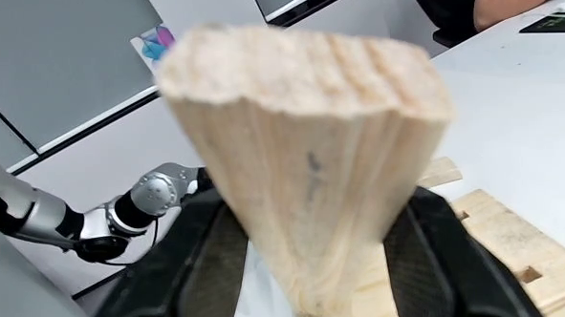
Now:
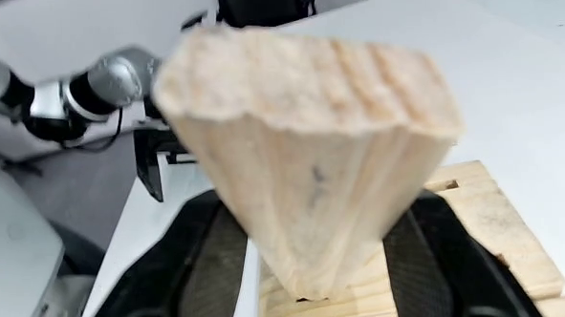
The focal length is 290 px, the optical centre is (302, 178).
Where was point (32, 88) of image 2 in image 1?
[82, 216]
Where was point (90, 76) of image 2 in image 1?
[132, 194]
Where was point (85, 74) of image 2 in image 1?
[128, 193]
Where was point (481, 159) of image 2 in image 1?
[482, 188]
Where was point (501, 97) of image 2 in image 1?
[485, 134]
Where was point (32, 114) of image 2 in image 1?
[82, 238]
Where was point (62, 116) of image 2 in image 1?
[108, 234]
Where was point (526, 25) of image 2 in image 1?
[487, 73]
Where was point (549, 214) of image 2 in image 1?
out of view
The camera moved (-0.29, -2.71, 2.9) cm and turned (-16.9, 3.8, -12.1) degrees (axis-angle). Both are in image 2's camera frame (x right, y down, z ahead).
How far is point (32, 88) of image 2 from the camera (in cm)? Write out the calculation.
In image 1: (82, 216)
Lens distortion: small
Without the rotation = (82, 216) rotated by (16.9, -3.8, 12.1) degrees = (49, 76)
Disparity in x = 49 - 32 = 17 px
Pixels from centre = 49 - 302 = -253 px
Depth = (focal length × move right - pixels from centre × move ahead) / disparity = (290 × (-0.29) - (-253) × 2.9) / 17 = (-84.1 - (-733.7)) / 17 = 649.6 / 17 = 38.2 cm
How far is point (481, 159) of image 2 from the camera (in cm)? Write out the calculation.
In image 1: (482, 188)
Lens distortion: small
Without the rotation = (482, 188) rotated by (16.9, -3.8, 12.1) degrees = (462, 138)
Disparity in y = 138 - 159 = -21 px
Pixels from centre = 138 - 178 = -40 px
Depth = (focal length × move down - pixels from centre × move ahead) / disparity = (290 × (-2.71) - (-40) × 2.9) / (-21) = (-785.9 - (-116)) / (-21) = -669.9 / (-21) = 31.9 cm
